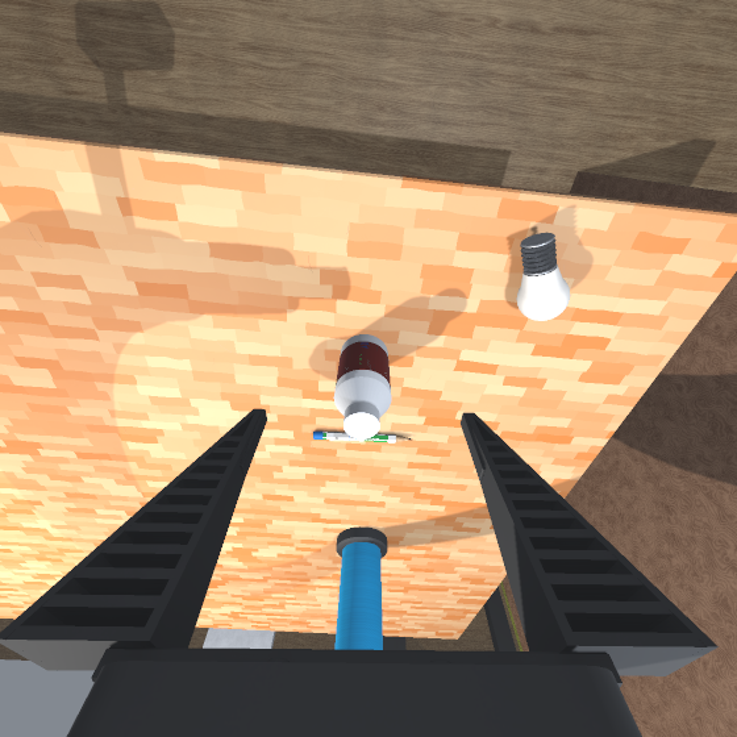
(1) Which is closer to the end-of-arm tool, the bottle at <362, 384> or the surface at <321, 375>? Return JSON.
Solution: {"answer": "bottle at <362, 384>"}
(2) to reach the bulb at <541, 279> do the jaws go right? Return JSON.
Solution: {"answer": true}
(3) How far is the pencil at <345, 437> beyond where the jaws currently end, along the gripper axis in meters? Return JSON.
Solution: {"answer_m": 0.175}
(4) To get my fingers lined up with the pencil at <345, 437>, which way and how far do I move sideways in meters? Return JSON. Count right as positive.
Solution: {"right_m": -0.028}
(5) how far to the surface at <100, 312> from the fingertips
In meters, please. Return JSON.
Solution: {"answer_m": 0.327}
